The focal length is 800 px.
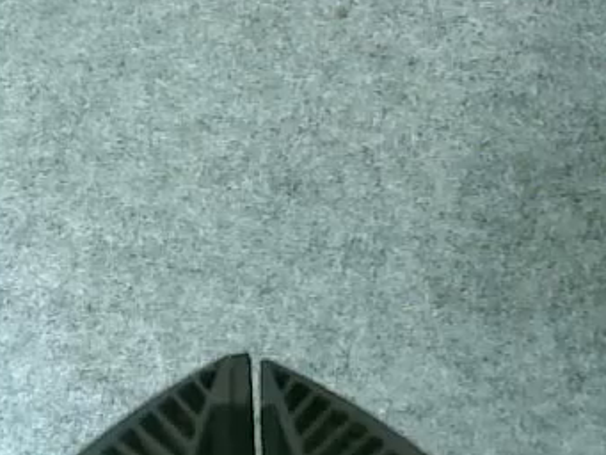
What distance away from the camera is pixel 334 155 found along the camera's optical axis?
27.6 centimetres

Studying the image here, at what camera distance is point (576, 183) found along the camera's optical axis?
267 mm

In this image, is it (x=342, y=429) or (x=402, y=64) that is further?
(x=402, y=64)

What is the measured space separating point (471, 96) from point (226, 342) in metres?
0.118

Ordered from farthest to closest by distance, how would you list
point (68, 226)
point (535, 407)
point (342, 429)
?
point (68, 226)
point (535, 407)
point (342, 429)

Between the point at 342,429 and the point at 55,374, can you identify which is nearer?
the point at 342,429

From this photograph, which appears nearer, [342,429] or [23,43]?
[342,429]

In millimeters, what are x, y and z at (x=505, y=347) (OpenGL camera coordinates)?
(66, -39, -260)

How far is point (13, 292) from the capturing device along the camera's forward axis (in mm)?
278

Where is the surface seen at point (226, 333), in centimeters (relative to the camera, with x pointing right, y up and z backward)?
(-2.6, -3.6, -26.9)

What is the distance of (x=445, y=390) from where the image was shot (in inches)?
10.17

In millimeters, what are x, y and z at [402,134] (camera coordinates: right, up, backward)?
(34, 32, -275)

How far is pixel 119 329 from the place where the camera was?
27.3 centimetres

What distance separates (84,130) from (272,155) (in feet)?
0.224

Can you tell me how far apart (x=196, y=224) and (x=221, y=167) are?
0.022 m

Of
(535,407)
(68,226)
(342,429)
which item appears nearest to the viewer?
(342,429)

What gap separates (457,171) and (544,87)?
41 millimetres

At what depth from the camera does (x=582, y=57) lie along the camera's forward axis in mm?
275

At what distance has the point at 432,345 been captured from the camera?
0.858 ft

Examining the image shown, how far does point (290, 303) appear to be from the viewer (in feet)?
0.882

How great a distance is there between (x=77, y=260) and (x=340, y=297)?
9.2cm

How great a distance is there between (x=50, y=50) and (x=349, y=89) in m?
0.109

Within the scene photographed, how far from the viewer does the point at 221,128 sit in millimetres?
282
